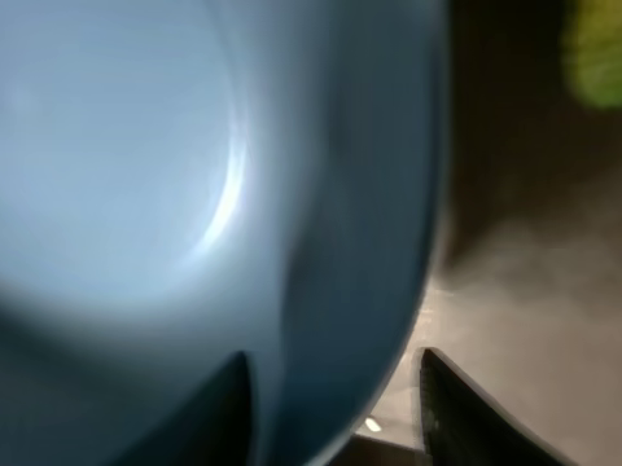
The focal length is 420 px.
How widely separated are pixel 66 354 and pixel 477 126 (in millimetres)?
152

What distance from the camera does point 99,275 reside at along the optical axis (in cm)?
14.1

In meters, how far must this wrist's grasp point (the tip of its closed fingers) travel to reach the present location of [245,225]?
0.048

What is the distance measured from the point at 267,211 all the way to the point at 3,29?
0.081 metres

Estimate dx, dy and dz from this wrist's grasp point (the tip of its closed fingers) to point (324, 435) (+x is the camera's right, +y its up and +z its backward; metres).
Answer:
(0.000, -0.008, 0.006)

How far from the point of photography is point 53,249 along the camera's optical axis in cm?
14.0

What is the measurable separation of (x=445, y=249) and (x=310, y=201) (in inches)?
1.46

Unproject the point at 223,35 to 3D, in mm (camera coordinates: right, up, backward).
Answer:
(-20, 45, -96)

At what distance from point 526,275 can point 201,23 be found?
101 millimetres

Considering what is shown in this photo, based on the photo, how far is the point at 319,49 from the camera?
92 millimetres

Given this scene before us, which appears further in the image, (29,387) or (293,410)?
(29,387)

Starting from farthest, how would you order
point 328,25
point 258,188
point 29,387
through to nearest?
point 29,387 → point 258,188 → point 328,25

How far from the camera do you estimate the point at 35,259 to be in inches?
5.65

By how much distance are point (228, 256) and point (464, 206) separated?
0.067m

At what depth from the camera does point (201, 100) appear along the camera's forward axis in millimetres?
105

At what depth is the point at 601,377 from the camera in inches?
4.58

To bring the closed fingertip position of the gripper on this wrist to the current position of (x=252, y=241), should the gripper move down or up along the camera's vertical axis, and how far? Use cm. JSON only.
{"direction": "up", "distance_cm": 3.2}

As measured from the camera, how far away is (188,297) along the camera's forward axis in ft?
0.441

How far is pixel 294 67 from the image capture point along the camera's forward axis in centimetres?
9.5

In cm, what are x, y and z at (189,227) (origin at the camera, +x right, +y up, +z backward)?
(-3.5, 0.2, -12.4)

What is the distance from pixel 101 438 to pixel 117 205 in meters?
0.076

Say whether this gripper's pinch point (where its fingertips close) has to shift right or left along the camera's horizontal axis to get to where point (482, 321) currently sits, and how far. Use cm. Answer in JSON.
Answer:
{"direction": "right", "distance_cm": 4.5}

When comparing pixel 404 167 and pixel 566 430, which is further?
pixel 566 430

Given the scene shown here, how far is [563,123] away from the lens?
8.7 centimetres

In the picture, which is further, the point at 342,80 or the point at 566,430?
the point at 566,430

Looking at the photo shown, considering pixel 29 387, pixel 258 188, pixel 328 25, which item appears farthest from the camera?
pixel 29 387

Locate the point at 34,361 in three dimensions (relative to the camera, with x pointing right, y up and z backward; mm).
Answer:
(-97, -45, -150)
